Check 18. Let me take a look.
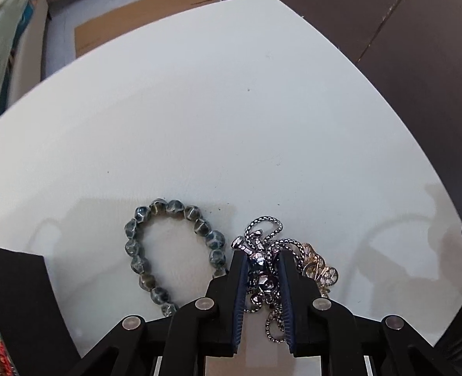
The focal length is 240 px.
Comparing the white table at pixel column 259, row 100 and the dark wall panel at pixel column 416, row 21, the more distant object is the dark wall panel.
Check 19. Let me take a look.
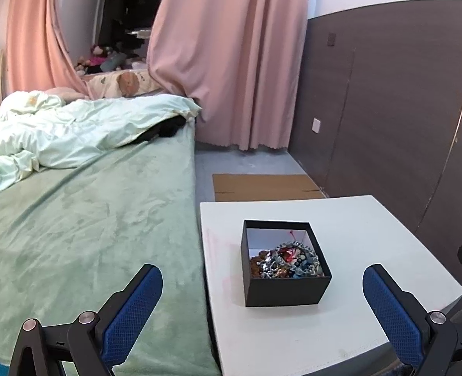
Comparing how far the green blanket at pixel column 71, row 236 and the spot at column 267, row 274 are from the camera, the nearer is the spot at column 267, row 274.
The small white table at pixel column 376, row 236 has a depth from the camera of 417mm.
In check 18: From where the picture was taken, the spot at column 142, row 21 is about 809mm away.
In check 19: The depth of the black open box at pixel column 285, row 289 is 270mm.
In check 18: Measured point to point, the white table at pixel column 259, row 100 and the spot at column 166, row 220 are 99mm apart.
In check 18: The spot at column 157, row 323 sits 74mm from the camera.
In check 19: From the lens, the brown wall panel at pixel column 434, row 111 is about 608mm away.
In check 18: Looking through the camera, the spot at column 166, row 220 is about 130mm away.
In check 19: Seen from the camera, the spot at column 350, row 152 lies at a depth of 1177mm.
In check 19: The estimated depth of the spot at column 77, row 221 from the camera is 405mm.
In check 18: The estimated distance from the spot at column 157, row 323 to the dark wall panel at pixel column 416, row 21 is 596mm.
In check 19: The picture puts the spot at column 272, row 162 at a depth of 1853mm.
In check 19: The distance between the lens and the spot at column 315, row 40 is 1462mm.
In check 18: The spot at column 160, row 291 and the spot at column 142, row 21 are 1097mm apart.
